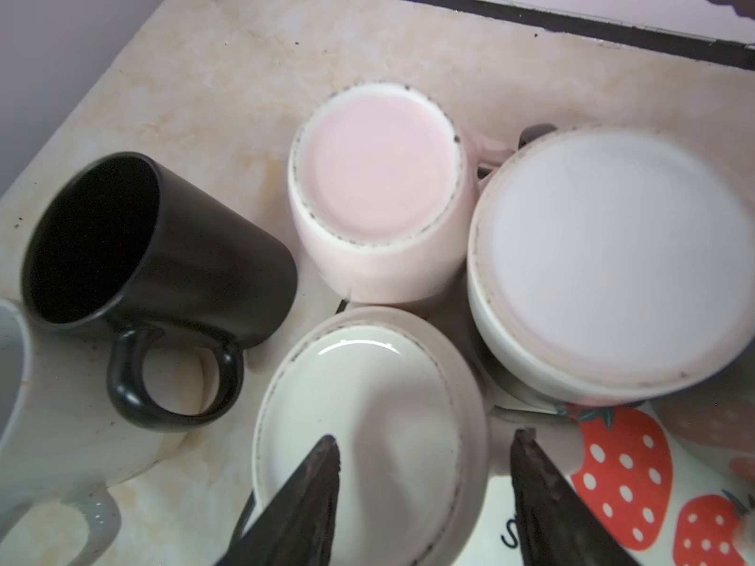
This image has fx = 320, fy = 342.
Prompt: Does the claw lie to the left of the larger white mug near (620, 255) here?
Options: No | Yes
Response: Yes

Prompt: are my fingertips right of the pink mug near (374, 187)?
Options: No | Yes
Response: Yes

